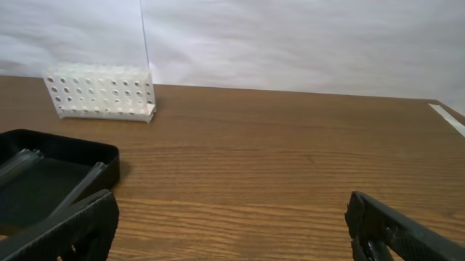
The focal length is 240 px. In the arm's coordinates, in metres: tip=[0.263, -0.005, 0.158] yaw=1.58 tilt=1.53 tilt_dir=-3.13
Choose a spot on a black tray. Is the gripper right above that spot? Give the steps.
Black tray: pixel (46, 183)
Where the gripper would land: below the image
Error right in the image: about -0.245 m
Error up in the image: about 0.164 m
Image right, in the arm's axes = (cos(yaw), sin(yaw)) = (cos(1.58), sin(1.58)) = (-0.009, 1.000)
Image up, in the arm's axes = (-sin(yaw), cos(yaw)) = (-1.000, -0.009)
Move = error right * image right + error up * image up = -0.245 * (-0.009, 1.000) + 0.164 * (-1.000, -0.009) = (-0.162, -0.246) m
Goal = tip + move = (0.263, -0.005) + (-0.162, -0.246) = (0.101, -0.251) m
Length of the move = sqrt((-0.162)^2 + (-0.246)^2) = 0.295 m
Lined up (within 0.02 m)? 0.295 >= 0.02, so no
